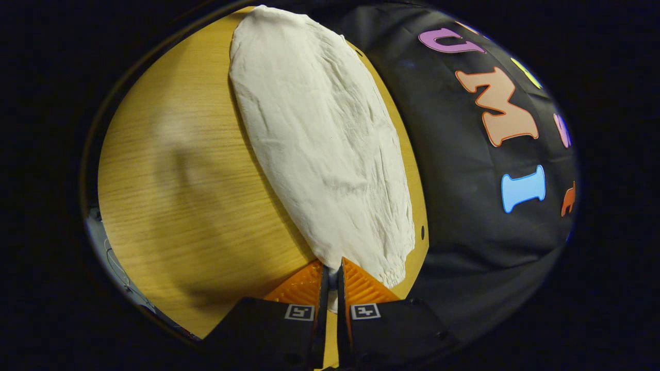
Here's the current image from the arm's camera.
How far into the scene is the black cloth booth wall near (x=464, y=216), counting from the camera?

Along the camera's viewing axis, the black cloth booth wall near (x=464, y=216) is 50.4 centimeters out.

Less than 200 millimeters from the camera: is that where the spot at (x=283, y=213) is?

yes

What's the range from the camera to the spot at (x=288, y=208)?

Along the camera's viewing axis, the spot at (x=288, y=208) is 11.3 centimeters out.

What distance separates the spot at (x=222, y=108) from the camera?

Looking through the camera, the spot at (x=222, y=108) is about 8.0 centimeters away.

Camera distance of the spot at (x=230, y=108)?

Seen from the camera, the spot at (x=230, y=108) lies at a depth of 8.5 centimeters.

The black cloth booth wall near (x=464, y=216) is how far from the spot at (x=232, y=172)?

The real-world distance between the spot at (x=232, y=172) and the black cloth booth wall near (x=464, y=216) is approximately 74.3 centimeters.

